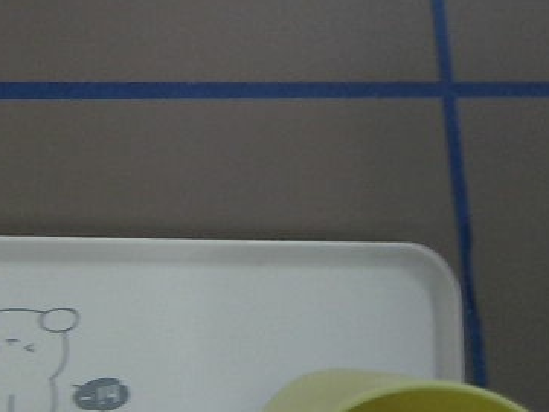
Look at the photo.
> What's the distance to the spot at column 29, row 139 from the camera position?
Its depth is about 37.2 centimeters.
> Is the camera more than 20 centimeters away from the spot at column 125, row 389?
Yes
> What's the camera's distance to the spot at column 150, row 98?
Roughly 39.8 centimeters.
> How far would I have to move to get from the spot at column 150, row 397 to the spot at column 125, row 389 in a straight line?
Roughly 1.4 centimeters in a straight line.
